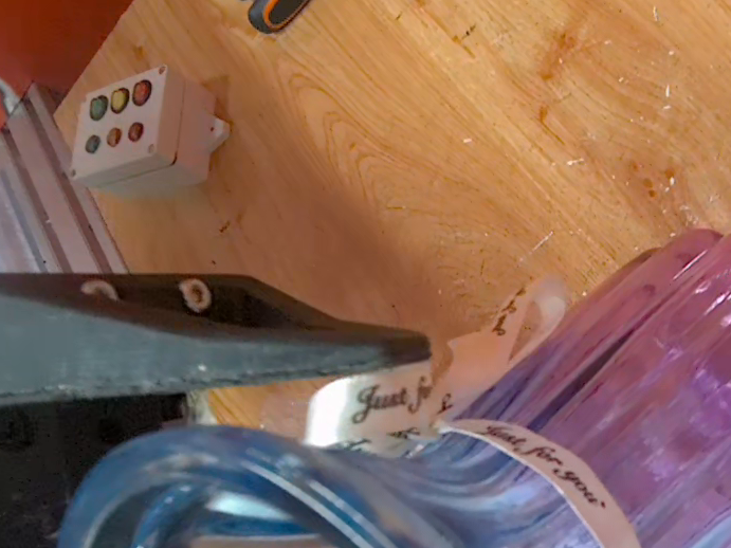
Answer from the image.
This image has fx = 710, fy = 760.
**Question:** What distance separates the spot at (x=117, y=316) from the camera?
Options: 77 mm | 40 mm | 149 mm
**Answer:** 149 mm

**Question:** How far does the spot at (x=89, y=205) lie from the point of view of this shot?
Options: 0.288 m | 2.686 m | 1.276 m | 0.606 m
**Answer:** 0.606 m

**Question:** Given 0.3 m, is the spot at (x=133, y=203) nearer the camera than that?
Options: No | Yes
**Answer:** No

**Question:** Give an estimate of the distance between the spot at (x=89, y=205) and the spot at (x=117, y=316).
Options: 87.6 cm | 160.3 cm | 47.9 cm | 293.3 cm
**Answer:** 47.9 cm

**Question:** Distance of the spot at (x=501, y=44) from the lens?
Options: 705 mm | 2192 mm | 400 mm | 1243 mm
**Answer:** 400 mm

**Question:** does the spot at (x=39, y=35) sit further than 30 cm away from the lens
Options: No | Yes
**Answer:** Yes

